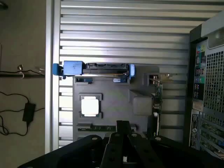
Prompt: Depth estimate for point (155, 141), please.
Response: approximately 10.0 centimetres

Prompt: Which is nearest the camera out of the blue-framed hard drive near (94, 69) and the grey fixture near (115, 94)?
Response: the blue-framed hard drive

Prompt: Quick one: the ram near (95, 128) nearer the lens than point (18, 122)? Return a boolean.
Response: true

